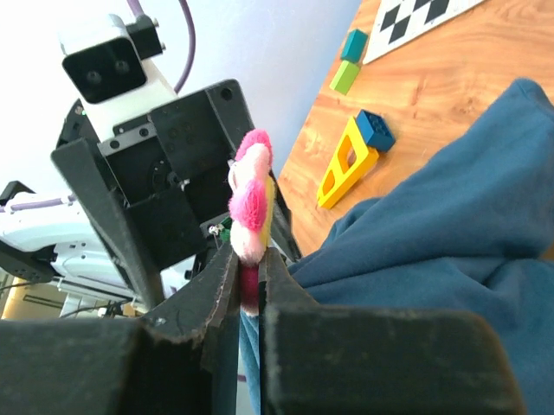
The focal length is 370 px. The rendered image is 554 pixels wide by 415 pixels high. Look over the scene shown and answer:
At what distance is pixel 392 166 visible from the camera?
45.1 cm

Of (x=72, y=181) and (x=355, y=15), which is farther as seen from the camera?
(x=355, y=15)

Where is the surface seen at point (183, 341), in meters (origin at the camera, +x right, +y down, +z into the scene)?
(-0.010, 0.015, 0.041)

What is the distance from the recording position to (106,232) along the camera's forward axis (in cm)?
20.2

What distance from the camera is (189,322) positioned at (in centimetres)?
7.3

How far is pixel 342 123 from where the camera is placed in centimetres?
61.0

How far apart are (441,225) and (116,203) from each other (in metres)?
0.20

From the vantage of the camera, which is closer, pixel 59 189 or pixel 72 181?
pixel 72 181

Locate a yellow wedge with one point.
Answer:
[345, 156]

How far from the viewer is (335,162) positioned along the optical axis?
0.53m

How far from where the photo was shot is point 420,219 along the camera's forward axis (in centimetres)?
24.8

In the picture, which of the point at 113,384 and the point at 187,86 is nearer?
the point at 113,384

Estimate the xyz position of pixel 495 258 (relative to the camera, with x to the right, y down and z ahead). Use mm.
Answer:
(138, 32, 236)

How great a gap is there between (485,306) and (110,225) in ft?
0.68

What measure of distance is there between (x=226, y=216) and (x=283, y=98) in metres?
0.57

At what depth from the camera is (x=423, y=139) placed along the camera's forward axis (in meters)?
0.42

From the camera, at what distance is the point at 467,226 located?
236mm

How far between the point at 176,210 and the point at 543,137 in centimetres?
24.1
